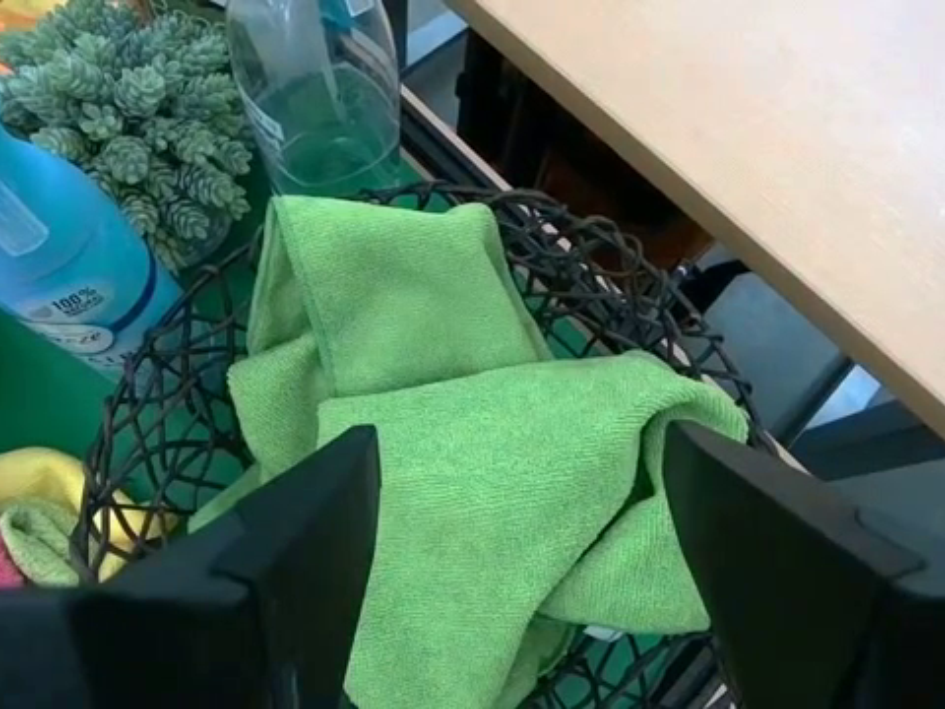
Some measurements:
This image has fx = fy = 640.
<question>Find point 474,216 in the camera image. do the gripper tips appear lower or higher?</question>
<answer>Lower</answer>
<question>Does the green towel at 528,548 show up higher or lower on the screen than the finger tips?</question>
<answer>Lower</answer>
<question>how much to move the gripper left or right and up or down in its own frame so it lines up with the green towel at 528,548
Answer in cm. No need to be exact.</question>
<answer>Right 2 cm, down 11 cm</answer>
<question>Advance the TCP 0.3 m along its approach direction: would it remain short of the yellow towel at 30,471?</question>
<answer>Nope</answer>
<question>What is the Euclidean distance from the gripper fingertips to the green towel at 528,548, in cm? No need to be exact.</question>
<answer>17 cm</answer>
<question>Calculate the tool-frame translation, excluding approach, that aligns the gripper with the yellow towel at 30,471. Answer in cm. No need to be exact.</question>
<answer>Left 24 cm, down 12 cm</answer>
